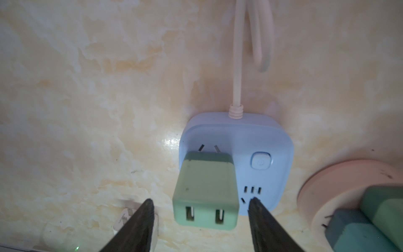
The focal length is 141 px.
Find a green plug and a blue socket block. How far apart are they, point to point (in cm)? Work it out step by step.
Green plug: at (204, 191), depth ≈ 8.6 cm
Blue socket block: at (266, 140), depth ≈ 11.1 cm
Offset across the image ≈ 5.6 cm
Depth offset = 11.1 - 8.6 = 2.5 cm
Straight-line distance = √(offset across the image² + depth offset²) = √(5.6² + 2.5²) = 6.1 cm
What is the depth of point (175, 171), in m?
0.175
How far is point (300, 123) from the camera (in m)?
0.133
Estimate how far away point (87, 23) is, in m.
0.121
